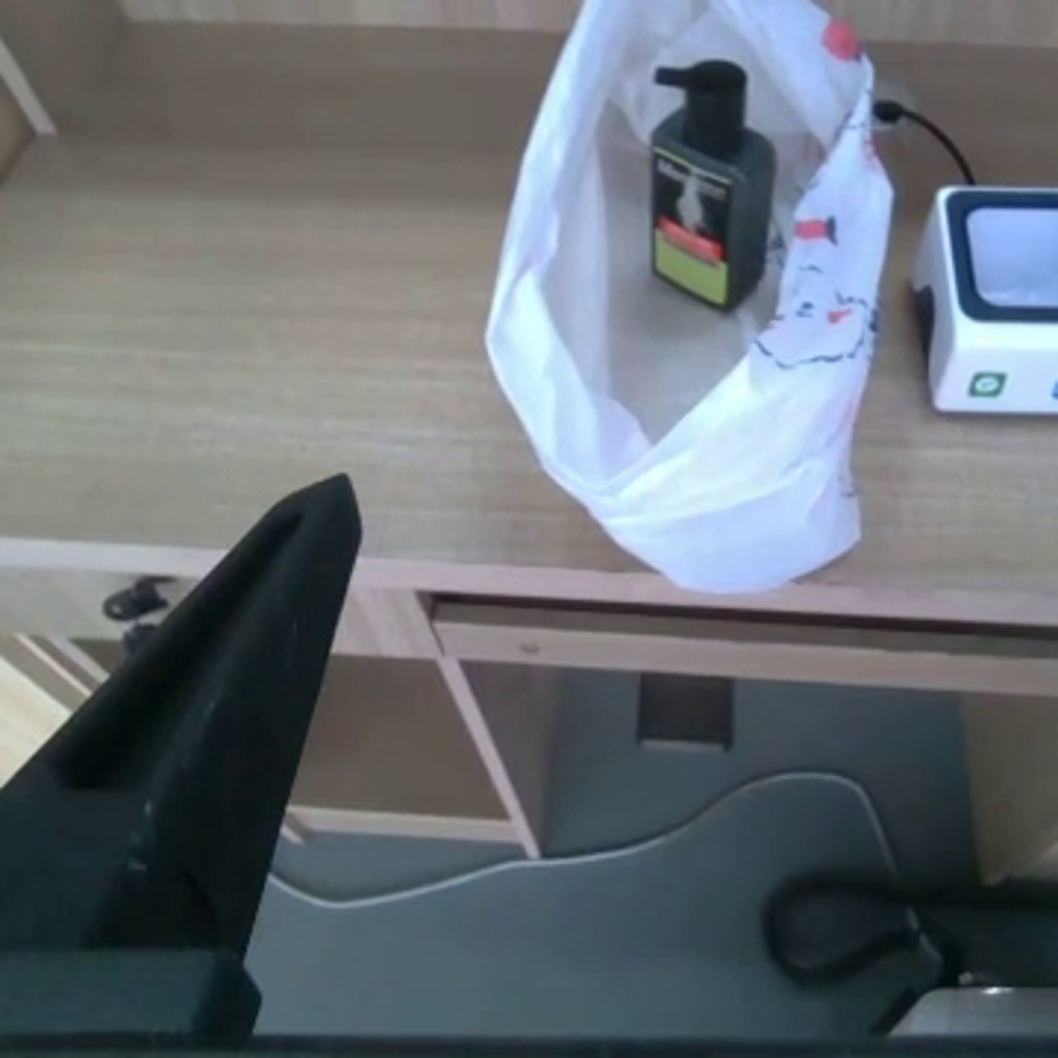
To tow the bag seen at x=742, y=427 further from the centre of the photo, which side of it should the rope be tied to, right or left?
right
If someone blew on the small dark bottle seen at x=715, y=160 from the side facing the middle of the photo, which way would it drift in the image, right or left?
right
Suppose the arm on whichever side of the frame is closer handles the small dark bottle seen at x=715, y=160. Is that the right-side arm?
yes
